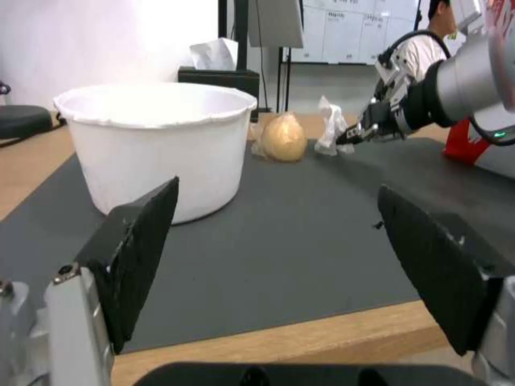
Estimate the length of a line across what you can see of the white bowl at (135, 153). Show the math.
Real size ≈ 18.5 cm
Edge pixels: (76, 153), (244, 153)
Apparent size = 244 - 76 = 168 px
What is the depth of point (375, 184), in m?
0.41
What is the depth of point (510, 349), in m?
0.07
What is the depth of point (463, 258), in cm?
7.9
